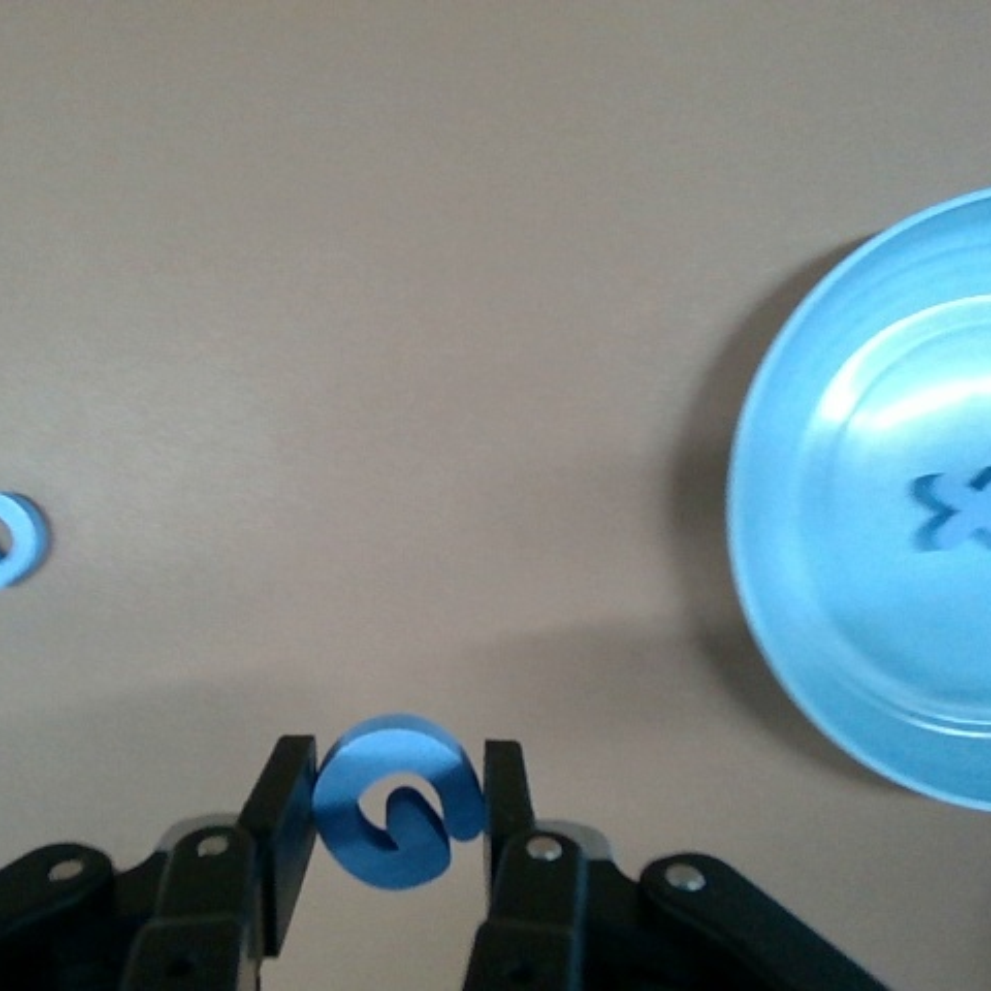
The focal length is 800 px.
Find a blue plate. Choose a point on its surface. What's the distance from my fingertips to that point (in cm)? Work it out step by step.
Where the fingertips would meet: pixel (398, 806), depth ≈ 16.4 cm
Blue plate: pixel (917, 494), depth ≈ 26.9 cm
Ahead = object depth - fingertip depth = 26.9 - 16.4 = 10.5 cm
Right of the fingertips ≈ 16.9 cm
Down from the fingertips ≈ -6.6 cm
Straight-line distance = √(ahead² + right² + down²) = √(10.5² + 16.9² + (-6.6)²) = 21.0 cm
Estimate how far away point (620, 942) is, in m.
0.106
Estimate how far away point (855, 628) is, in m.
0.270
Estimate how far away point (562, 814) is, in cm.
28.3
